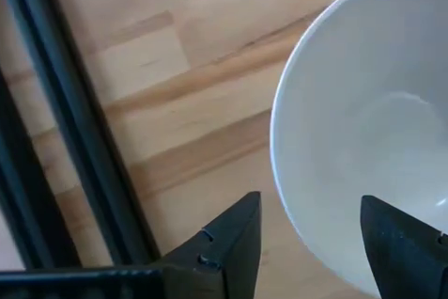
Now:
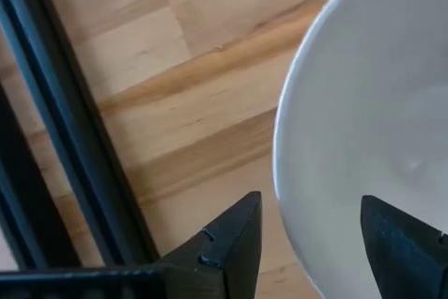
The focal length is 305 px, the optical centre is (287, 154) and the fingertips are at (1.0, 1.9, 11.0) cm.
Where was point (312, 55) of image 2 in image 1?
[298, 63]
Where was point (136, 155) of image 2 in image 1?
[138, 153]
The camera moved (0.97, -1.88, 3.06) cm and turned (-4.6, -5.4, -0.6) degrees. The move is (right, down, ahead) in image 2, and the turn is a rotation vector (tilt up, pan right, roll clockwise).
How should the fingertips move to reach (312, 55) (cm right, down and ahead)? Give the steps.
Same point in image 1: (298, 63)
Lens distortion: small
With the camera's turn undone = (298, 63) rotated by (4.6, 5.4, 0.6) degrees = (329, 35)
Shift in y = 35 - 55 = -20 px
Pixels from centre = 35 - 154 = -119 px
Depth = (focal length * move down - pixels from centre * move ahead) / shift = (305 * (-1.88) - (-119) * 3.06) / (-20) = (-573.4 - (-364.14)) / (-20) = -209.26 / (-20) = 10.5 cm
Right of the camera = (x - centre x) * depth / focal length = (312 - 287) * 10.5 / 305 = 0.9 cm
Down from the camera = (y - centre y) * depth / focal length = (55 - 154) * 10.5 / 305 = -3.4 cm
Offset = (right, down, depth) - fingertips = (0.9, -3.4, 10.5) - (1.0, 1.9, 11.0) = (-0.1, -5.3, -0.5) cm
Between the fingers? no
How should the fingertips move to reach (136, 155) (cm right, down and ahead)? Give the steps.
Same point in image 1: (138, 153)
Lens distortion: small
With the camera's turn undone = (138, 153) rotated by (4.6, 5.4, 0.6) degrees = (172, 128)
Shift in x = 172 - 136 = 36 px
Pixels from centre = 172 - 287 = -115 px
Depth = (focal length * move right - pixels from centre * move ahead) / shift = (305 * 0.97 - (-115) * 3.06) / 36 = (295.85 - (-351.9)) / 36 = 647.75 / 36 = 18.0 cm
Right of the camera = (x - centre x) * depth / focal length = (136 - 287) * 18.0 / 305 = -8.9 cm
Down from the camera = (y - centre y) * depth / focal length = (155 - 154) * 18.0 / 305 = 0.1 cm
Offset = (right, down, depth) - fingertips = (-8.9, 0.1, 18.0) - (1.0, 1.9, 11.0) = (-9.9, -1.8, 7.0) cm
Between the fingers? no
